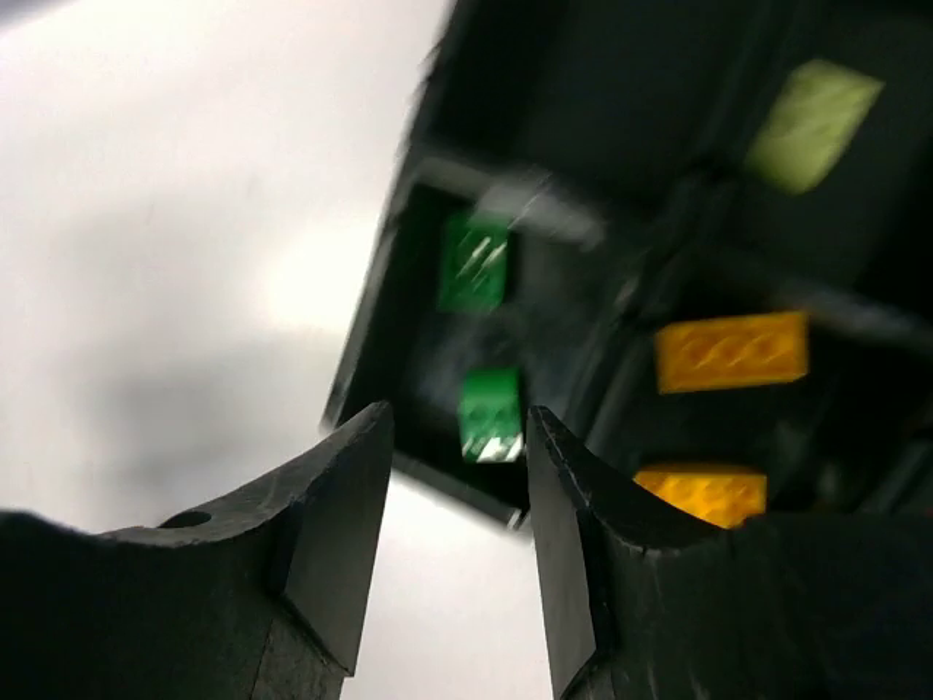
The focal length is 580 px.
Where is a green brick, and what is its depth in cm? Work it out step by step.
Position in the image: (474, 263)
Endpoints: (442, 259), (506, 267)
Span in pixels = sqrt((506 - 442)^2 + (267 - 259)^2) = 64 px
Real span: about 3.4 cm
Distance from the camera = focal length * real span / span in pixels = 580 * 3.4 / 64 = 30.8 cm
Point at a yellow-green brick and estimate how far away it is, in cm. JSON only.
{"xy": [815, 107], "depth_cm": 24.9}
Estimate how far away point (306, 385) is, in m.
0.365
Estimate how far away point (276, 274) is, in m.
0.355
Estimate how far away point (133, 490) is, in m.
0.423
